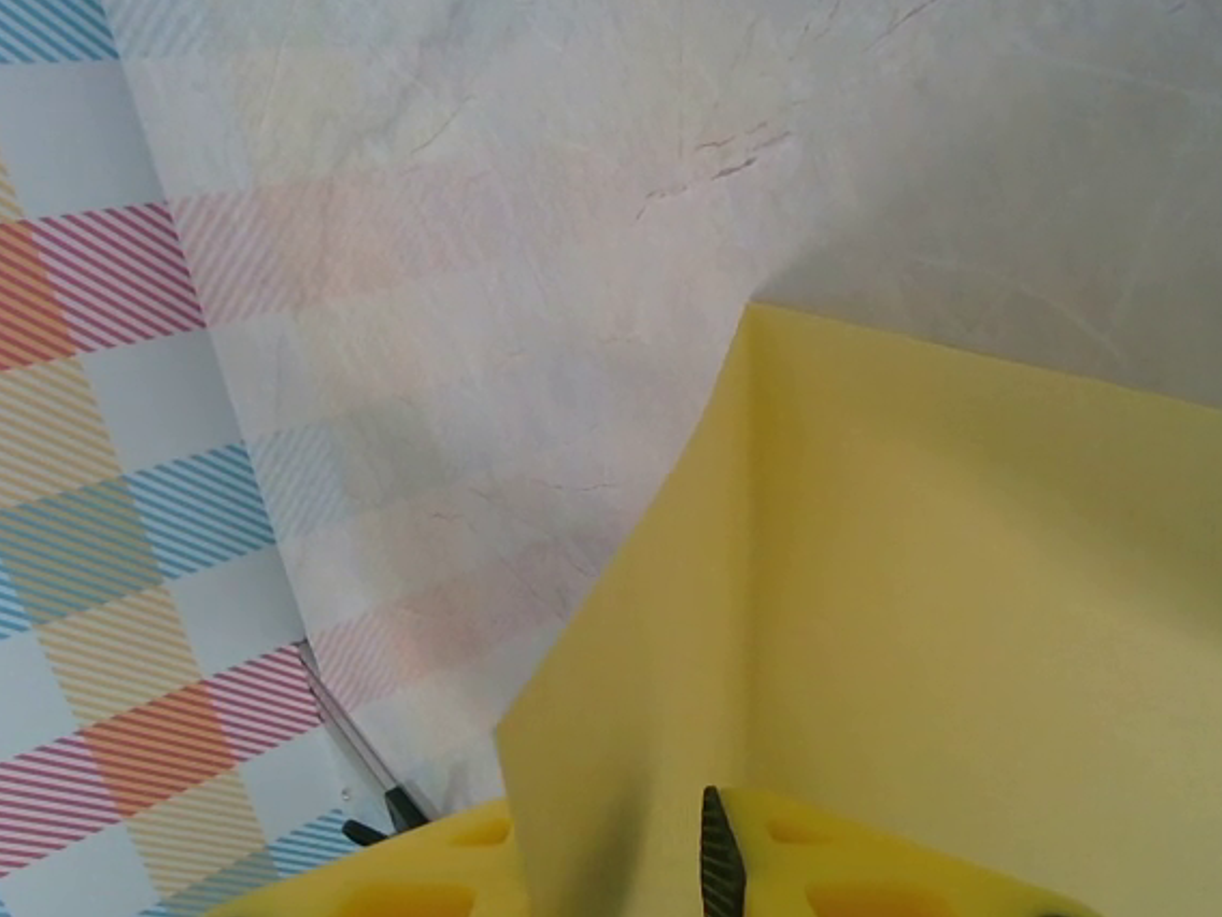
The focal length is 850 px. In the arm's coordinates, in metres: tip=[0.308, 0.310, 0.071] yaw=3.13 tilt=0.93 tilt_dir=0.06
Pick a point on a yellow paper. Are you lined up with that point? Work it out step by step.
Yellow paper: at (982, 605)
Where the gripper would land if lowered vertically: (954, 629)
Offset right in the image ~ 0.003 m
Offset up in the image ~ 0.005 m
Image right, in the arm's axes = (cos(yaw), sin(yaw)) = (cos(3.13), sin(3.13)) = (-1.000, 0.012)
Image up, in the arm's axes = (-sin(yaw), cos(yaw)) = (-0.012, -1.000)
Move = offset right * image right + offset up * image up = 0.003 * (-1.000, 0.012) + 0.005 * (-0.012, -1.000) = (-0.003, -0.005) m
Target = tip + move = (0.308, 0.310) + (-0.003, -0.005) = (0.305, 0.305) m
Distance to move = sqrt((-0.003)**2 + (-0.005)**2) = 0.006 m
Lined up (within 0.02 m)? 0.006 < 0.02, so yes
